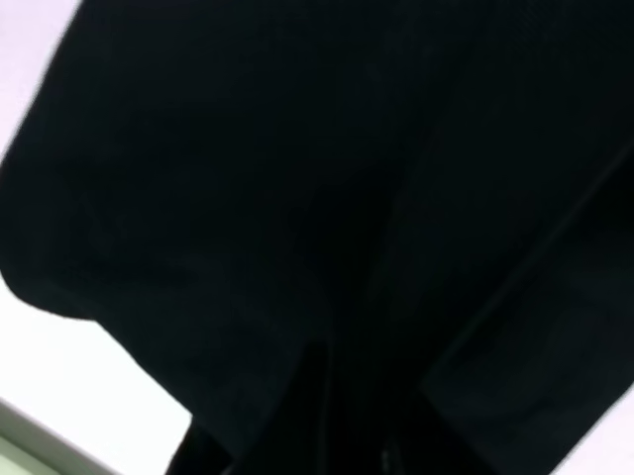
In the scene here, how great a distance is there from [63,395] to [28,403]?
0.018 meters

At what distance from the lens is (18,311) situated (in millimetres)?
252

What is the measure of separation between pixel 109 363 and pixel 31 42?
12.7 centimetres

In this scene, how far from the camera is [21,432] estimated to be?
26.1 centimetres

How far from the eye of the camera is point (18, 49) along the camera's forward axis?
0.731ft

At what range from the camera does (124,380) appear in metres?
0.249

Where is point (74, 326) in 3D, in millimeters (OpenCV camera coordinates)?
(-98, 37, 248)

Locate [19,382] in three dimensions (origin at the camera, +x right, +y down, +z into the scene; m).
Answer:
(-0.126, 0.063, 0.259)

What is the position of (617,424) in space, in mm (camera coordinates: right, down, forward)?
(104, 66, 210)

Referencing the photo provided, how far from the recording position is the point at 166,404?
0.810ft

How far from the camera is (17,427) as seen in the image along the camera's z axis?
26.1cm

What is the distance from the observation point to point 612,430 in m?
0.211

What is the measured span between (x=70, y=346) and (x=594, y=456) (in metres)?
0.205

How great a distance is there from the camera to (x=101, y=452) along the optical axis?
0.847ft

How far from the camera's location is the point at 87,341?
249 millimetres

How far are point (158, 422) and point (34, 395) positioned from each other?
0.057 m

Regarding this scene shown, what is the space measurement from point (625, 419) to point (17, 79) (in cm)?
24.9

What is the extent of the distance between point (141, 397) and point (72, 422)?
0.035m
